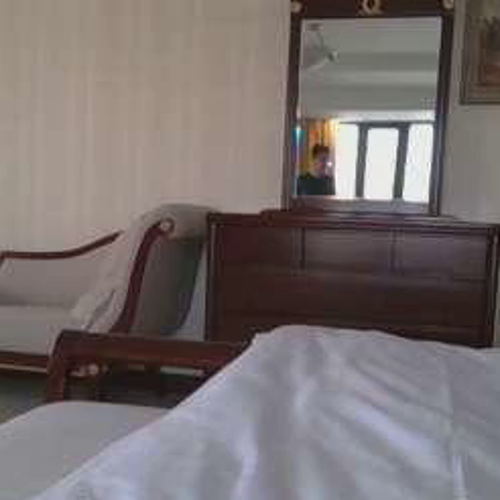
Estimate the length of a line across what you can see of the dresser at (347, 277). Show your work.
Real size ~ 112.3 cm
Endpoints: (209, 274), (497, 281)
Apparent size = sqrt((497 - 209)**2 + (281 - 274)**2) = 288 px
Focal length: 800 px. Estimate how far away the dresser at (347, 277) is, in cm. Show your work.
Distance = focal length * real size / apparent size = 800 * 112.3 / 288 = 311.9 cm
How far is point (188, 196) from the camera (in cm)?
372.8
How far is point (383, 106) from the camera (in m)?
3.443
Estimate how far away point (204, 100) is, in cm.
365.2
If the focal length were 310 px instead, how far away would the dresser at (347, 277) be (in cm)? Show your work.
Distance = focal length * real size / apparent size = 310 * 112.3 / 288 = 120.9 cm
